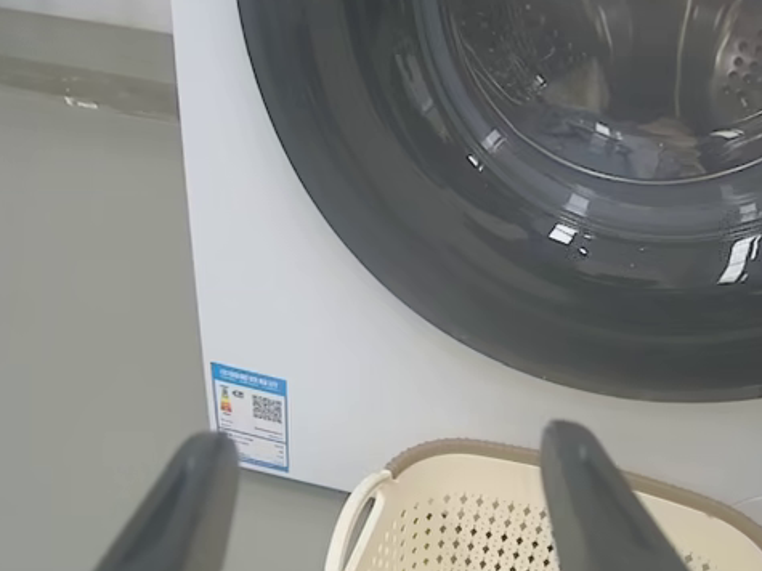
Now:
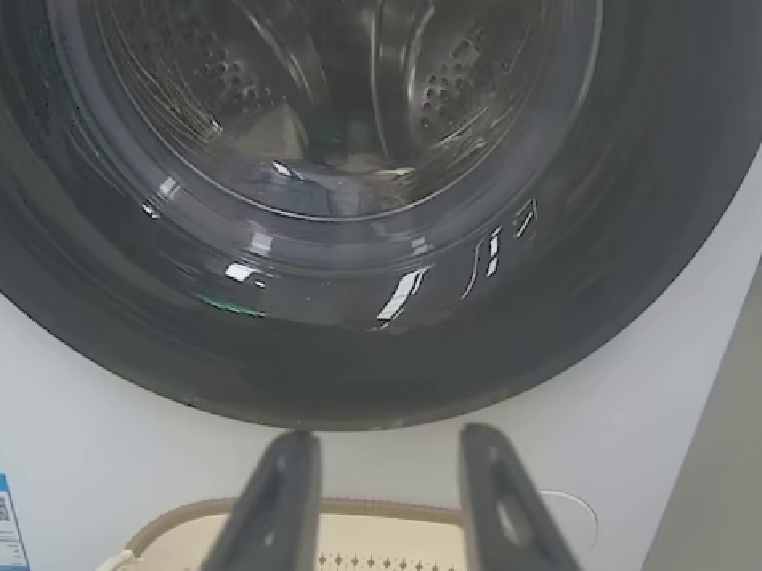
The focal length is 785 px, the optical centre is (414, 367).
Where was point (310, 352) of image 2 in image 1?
[594, 311]
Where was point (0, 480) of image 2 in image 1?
[281, 385]
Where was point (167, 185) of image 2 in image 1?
[481, 130]
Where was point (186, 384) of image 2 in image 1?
[468, 324]
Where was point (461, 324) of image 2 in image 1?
[758, 307]
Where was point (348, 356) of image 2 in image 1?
[632, 322]
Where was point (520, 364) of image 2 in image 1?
out of view
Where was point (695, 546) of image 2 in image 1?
out of view
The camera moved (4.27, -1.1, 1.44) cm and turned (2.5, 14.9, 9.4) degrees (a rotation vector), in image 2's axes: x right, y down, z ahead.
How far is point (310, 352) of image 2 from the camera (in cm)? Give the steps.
Same point in image 1: (594, 311)
Lens distortion: small
Corrected for the turn = (594, 311) rotated by (-2.5, -14.9, -9.4) degrees = (379, 335)
Shift in x = 379 - 310 = 69 px
Pixels from centre = 379 - 414 = -35 px
Depth = (focal length × move right - pixels from centre × move ahead) / shift = (785 × 4.27 - (-35) × 1.44) / 69 = (3351.95 - (-50.4)) / 69 = 3402.35 / 69 = 49.3 cm
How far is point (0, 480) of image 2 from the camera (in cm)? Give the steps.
Same point in image 1: (281, 385)
Lens distortion: small
Corrected for the turn = (281, 385) rotated by (-2.5, -14.9, -9.4) degrees = (65, 463)
Shift in x = 65 - 0 = 65 px
Pixels from centre = 65 - 414 = -349 px
Depth = (focal length × move right - pixels from centre × move ahead) / shift = (785 × 4.27 - (-349) × 1.44) / 65 = (3351.95 - (-502.56)) / 65 = 3854.51 / 65 = 59.3 cm
